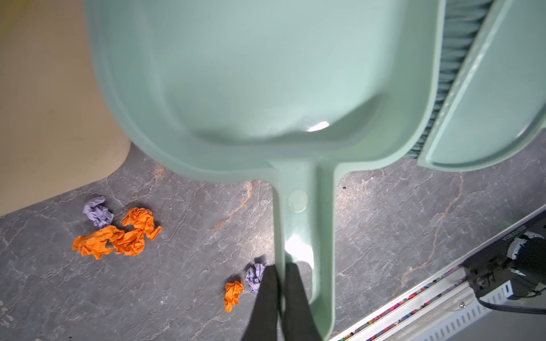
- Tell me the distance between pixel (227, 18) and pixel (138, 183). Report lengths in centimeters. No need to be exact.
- around 23 cm
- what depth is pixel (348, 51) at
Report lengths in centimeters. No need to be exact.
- around 10 cm
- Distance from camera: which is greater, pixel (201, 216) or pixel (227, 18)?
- pixel (201, 216)
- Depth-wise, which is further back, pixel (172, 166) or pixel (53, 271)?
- pixel (53, 271)
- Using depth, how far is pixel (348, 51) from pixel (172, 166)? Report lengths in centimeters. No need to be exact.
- around 10 cm
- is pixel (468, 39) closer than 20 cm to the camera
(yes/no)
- yes
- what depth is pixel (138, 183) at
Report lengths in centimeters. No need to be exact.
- around 24 cm
